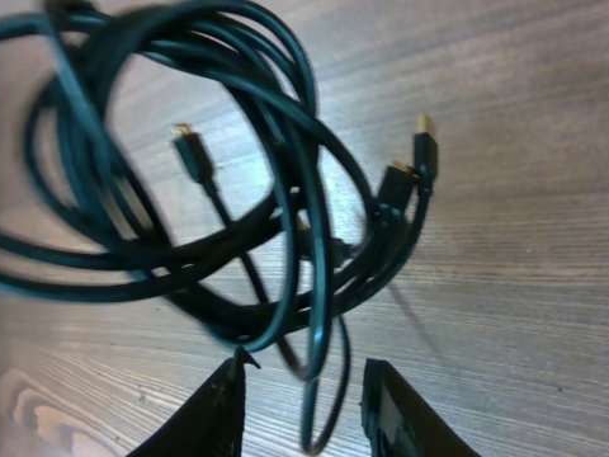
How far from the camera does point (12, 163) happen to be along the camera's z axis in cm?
67.9

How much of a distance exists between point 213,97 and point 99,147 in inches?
11.45

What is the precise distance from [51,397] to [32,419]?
0.099 metres

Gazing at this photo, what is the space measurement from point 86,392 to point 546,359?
0.568m

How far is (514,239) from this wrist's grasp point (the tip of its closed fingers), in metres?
0.194

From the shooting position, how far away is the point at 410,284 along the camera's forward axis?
0.282 meters

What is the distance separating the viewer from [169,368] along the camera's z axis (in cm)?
44.9

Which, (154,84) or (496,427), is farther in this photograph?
(154,84)

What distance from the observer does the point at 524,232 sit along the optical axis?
9.39 inches

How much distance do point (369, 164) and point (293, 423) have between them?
225mm

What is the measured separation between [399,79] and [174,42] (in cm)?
19.3

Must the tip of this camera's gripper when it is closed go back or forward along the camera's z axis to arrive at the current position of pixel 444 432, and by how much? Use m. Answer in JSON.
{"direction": "back", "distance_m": 0.033}

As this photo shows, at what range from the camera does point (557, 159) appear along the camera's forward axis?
227 millimetres

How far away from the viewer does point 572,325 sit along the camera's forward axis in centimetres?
22.6

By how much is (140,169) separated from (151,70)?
108 mm

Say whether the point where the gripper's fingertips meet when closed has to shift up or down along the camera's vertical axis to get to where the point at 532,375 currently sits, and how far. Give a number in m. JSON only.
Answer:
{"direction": "down", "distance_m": 0.052}

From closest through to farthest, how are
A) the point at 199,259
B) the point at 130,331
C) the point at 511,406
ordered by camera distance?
the point at 199,259 < the point at 511,406 < the point at 130,331

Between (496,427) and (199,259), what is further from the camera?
(496,427)

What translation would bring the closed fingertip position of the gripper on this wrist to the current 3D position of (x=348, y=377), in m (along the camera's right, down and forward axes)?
(0.033, 0.079, 0.219)

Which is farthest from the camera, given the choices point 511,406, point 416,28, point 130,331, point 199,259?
point 130,331

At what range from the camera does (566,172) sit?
0.225 m

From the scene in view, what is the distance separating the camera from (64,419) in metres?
0.610

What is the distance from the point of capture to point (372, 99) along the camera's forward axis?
29.3cm

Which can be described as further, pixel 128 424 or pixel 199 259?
pixel 128 424

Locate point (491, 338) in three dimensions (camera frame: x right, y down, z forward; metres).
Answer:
(0.116, 0.068, 0.252)

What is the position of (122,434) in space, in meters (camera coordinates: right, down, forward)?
(-0.227, 0.257, 0.513)

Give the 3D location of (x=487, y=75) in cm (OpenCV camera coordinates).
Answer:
(11.1, -9.3, 24.7)
